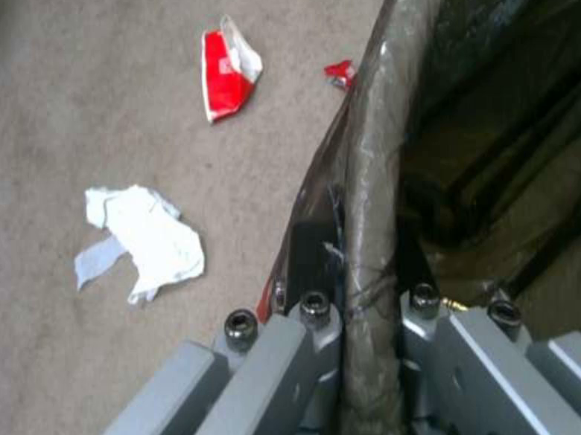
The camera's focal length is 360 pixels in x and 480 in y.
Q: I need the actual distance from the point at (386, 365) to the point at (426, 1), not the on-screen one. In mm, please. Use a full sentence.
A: The segment joining the point at (386, 365) and the point at (426, 1) has a length of 88 millimetres.
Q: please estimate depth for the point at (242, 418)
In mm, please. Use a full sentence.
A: Seen from the camera, the point at (242, 418) lies at a depth of 72 millimetres.
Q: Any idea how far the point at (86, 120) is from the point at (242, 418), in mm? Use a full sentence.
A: A straight line from the point at (86, 120) to the point at (242, 418) would be 707 millimetres long.
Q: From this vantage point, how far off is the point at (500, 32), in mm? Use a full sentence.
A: The distance from the camera to the point at (500, 32) is 166 millimetres.
